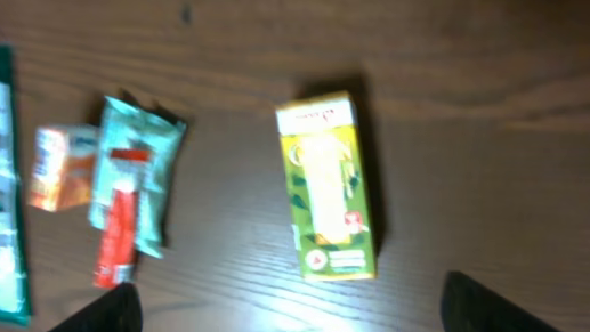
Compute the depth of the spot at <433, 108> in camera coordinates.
28.0 centimetres.
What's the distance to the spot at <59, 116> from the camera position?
That's 36.0 centimetres.
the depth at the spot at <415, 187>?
Roughly 28.8 centimetres from the viewpoint.
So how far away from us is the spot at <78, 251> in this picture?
The spot at <78, 251> sits about 37.2 centimetres away.
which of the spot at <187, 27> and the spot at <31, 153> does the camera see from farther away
Farther: the spot at <31, 153>
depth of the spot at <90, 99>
The camera is 34.9 centimetres from the spot at <90, 99>.
